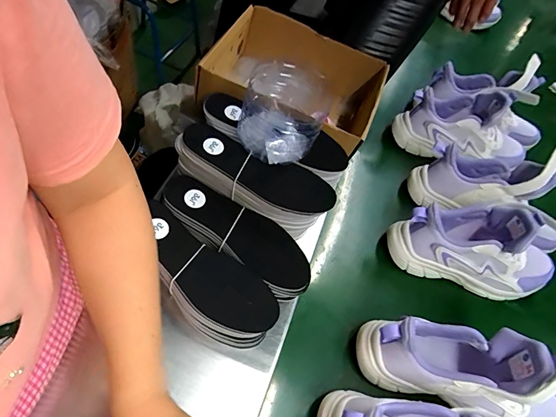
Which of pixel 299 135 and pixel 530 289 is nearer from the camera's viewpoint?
pixel 299 135

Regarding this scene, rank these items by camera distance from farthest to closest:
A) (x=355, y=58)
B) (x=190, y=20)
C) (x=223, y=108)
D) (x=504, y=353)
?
(x=190, y=20)
(x=355, y=58)
(x=223, y=108)
(x=504, y=353)

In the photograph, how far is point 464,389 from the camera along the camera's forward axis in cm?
42.2

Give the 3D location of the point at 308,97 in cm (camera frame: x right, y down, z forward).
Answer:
(5.1, -20.0, 66.5)

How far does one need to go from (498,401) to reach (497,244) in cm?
19.2

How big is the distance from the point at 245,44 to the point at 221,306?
1.645ft

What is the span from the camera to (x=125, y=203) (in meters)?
0.29

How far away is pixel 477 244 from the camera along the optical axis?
1.707ft

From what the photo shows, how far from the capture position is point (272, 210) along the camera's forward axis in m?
0.46

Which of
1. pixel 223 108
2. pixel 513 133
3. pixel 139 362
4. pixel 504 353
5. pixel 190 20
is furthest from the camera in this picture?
pixel 190 20

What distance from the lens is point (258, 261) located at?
437mm

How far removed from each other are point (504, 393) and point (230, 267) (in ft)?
1.00

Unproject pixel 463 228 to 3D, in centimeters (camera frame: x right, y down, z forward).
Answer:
(27.5, 3.1, 59.1)

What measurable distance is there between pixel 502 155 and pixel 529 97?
129 mm

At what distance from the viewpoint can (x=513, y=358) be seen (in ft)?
1.43

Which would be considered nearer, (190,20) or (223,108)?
(223,108)

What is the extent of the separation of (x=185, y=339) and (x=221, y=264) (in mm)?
102

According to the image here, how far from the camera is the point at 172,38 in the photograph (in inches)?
67.48

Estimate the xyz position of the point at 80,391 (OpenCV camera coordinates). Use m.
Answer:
(-0.258, 0.239, 0.448)

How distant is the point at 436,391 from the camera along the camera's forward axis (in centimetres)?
44.2

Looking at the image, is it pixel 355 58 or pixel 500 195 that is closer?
pixel 500 195

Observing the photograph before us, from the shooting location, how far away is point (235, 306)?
0.40 metres

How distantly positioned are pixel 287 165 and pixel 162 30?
1571mm
